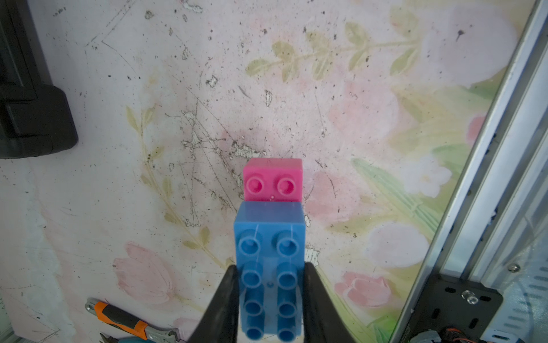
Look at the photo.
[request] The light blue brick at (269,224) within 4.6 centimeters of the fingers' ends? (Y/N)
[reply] Y
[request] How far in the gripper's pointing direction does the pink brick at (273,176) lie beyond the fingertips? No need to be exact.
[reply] I'd say 1 inch.
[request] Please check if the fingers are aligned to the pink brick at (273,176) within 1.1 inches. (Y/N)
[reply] N
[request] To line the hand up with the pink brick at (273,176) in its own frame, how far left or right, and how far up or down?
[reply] Move 0.1 centimeters right and 3.8 centimeters up.
